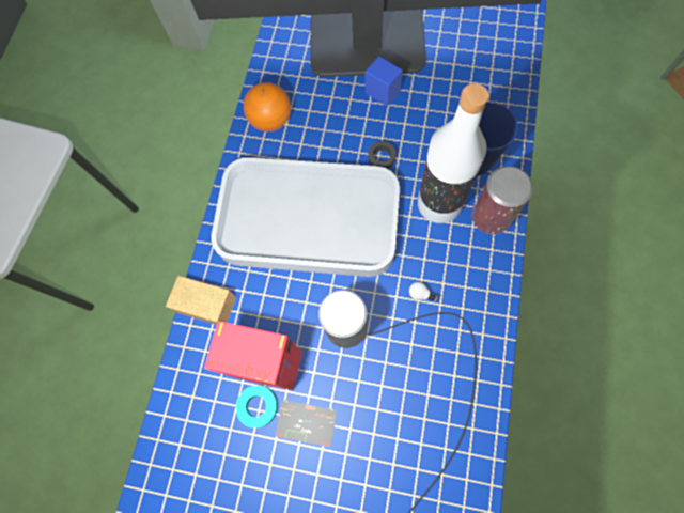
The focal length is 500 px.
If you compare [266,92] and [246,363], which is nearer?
[246,363]

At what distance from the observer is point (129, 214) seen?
1.83 meters

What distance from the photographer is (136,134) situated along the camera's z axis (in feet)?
6.34

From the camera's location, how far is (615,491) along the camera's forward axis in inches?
57.78

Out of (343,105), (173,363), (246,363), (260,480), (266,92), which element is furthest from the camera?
(343,105)

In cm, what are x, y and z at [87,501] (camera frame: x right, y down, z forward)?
(-78.2, 75.2, 153.2)

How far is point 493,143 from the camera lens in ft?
2.82

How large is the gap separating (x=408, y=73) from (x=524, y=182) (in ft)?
1.14

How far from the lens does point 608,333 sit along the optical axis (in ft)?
5.27

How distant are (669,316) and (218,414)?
1.51 m

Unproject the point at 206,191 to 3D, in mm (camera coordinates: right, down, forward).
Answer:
(-498, -238, 1839)

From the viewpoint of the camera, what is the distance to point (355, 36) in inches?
36.45

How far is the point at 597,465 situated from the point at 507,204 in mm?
1162

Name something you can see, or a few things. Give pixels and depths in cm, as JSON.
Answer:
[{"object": "bulb", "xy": [421, 292], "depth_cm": 78.6}, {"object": "can", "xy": [501, 199], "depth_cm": 72.5}, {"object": "block", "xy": [383, 81], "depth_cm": 86.7}]

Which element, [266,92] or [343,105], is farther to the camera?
[343,105]

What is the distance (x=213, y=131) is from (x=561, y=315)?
141.4 cm

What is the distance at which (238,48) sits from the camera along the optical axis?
80.00 inches

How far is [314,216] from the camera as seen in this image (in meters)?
0.86
